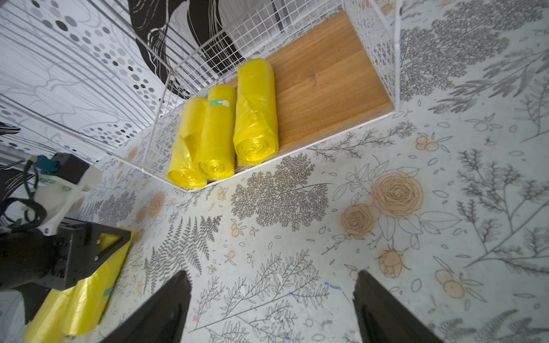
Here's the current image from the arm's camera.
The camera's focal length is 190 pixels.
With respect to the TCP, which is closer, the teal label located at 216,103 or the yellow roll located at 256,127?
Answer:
yellow roll
